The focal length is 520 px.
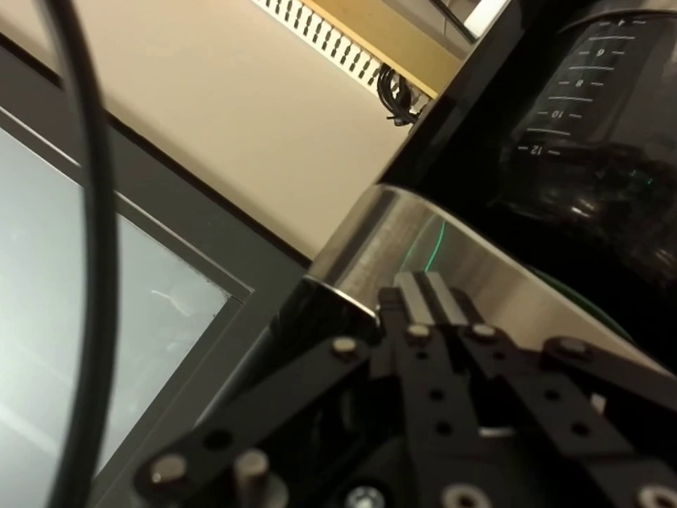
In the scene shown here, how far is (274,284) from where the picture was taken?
1.725 feet

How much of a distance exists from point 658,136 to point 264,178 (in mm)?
381

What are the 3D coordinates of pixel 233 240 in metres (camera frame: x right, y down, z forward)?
(-0.107, -0.014, 0.523)

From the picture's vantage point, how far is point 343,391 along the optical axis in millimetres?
117

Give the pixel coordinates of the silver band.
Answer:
(481, 276)

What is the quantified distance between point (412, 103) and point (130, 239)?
1.086ft

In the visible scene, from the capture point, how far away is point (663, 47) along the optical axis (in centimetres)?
22.8

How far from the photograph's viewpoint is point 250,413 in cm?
9.9

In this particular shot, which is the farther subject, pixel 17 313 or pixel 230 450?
pixel 17 313

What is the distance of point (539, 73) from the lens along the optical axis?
0.247m

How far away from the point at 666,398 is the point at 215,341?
45.8 centimetres

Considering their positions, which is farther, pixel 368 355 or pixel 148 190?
pixel 148 190

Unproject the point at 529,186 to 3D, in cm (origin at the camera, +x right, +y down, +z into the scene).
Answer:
(8.4, -2.9, 22.9)

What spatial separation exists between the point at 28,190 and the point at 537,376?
0.589 meters

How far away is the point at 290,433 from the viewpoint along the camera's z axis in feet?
0.328

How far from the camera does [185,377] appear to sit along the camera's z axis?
0.512 meters

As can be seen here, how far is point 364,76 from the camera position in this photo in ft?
1.817

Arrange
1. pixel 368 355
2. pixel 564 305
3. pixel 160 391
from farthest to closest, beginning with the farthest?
pixel 160 391 → pixel 564 305 → pixel 368 355
